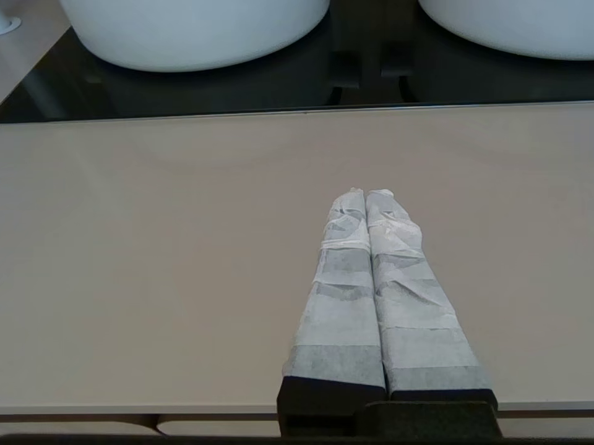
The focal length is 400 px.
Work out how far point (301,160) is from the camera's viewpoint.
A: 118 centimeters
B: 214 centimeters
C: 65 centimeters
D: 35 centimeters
D
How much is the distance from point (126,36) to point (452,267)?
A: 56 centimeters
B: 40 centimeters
B
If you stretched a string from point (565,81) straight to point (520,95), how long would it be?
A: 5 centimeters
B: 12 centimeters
A
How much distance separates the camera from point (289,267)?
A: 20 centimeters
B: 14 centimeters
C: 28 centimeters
C
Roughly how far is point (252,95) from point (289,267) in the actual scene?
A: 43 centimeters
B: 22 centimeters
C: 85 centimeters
B
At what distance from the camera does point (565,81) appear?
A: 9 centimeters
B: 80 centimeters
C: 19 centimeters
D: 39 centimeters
D
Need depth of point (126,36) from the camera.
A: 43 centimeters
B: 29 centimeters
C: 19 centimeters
A
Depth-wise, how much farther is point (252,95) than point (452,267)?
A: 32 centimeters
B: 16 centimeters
B
